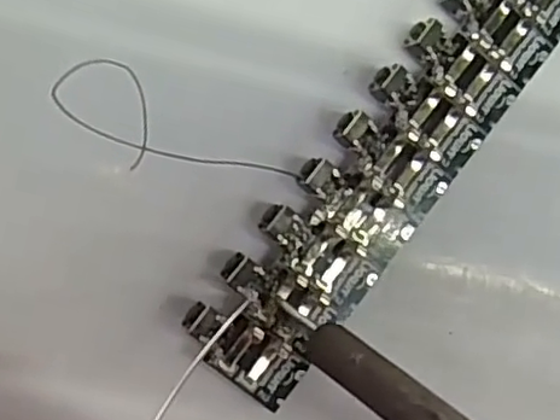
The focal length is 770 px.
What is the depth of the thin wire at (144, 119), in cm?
13.9
